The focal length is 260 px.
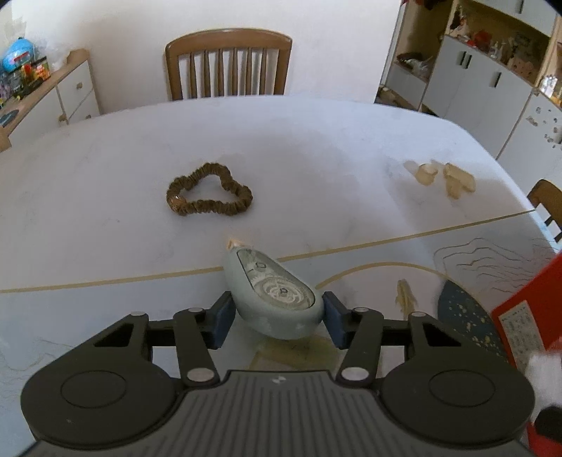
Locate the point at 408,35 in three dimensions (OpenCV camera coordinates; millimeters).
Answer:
(1423, -2189, 2002)

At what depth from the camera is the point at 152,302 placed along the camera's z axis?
17.6 centimetres

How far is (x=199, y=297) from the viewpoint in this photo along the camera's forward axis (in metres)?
0.185

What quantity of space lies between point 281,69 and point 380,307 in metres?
0.958

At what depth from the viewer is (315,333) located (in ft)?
0.556

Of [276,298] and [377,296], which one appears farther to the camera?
[377,296]

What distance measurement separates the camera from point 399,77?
227.9 centimetres

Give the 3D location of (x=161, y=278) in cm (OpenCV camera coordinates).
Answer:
(-9.1, 3.4, 18.9)

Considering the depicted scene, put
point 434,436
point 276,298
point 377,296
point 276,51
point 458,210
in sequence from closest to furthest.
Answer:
point 434,436 → point 276,298 → point 377,296 → point 458,210 → point 276,51

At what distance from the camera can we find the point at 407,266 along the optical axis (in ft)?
0.719

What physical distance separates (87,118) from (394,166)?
0.995m

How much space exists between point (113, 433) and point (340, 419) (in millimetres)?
48

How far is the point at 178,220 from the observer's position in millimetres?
225

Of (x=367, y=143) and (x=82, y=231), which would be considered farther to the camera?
(x=367, y=143)

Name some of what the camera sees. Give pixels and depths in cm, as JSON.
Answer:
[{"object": "wooden chair", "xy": [228, 38], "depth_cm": 73.2}, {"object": "pale green correction-tape dispenser", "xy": [272, 292], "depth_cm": 13.8}, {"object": "brown scrunchie", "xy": [209, 190], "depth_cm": 25.0}]

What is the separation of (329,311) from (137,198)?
21.5cm

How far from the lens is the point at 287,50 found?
0.794 metres

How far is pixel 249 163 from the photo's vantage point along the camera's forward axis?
11.06 inches
